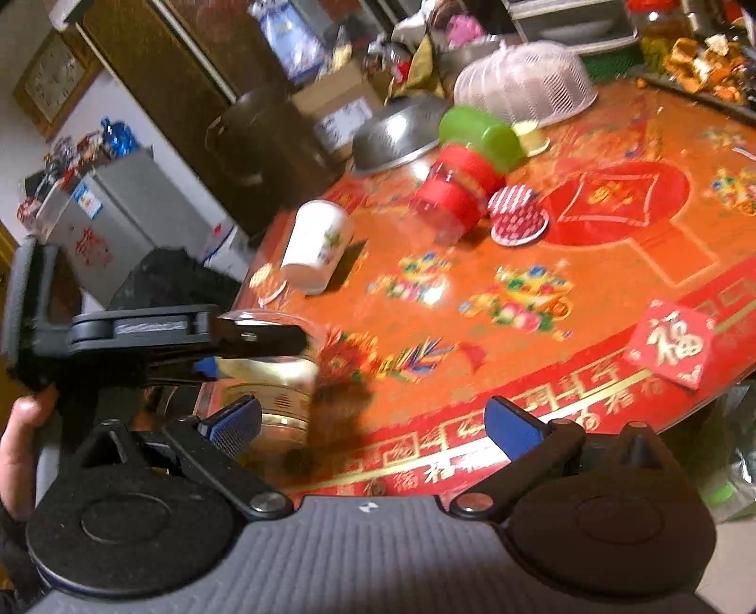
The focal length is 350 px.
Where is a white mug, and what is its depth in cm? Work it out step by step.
Location: (317, 245)
Edges: (292, 289), (334, 203)
Size in the image = √((334 − 292)² + (289 − 203)²) = 96 px
Real size ≈ 10.2 cm
Distance = focal length × real size / size in the image = 350 × 10.2 / 96 = 37.2 cm
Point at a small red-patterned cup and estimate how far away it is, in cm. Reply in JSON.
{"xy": [518, 215], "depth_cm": 24.2}
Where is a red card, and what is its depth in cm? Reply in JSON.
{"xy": [670, 344], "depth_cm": 14.1}
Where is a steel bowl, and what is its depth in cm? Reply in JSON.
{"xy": [397, 137], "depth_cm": 52.4}
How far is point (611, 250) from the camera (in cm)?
20.3
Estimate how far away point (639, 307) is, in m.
0.166
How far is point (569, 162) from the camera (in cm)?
29.7
